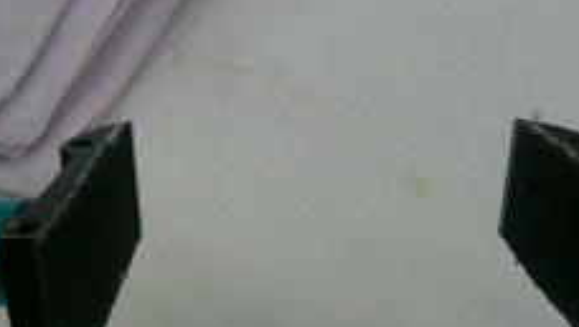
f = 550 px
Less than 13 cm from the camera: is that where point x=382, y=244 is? No.
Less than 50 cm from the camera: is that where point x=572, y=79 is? Yes.
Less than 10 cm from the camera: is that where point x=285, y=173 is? No.
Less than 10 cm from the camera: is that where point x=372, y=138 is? No.
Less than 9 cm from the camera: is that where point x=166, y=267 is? No.
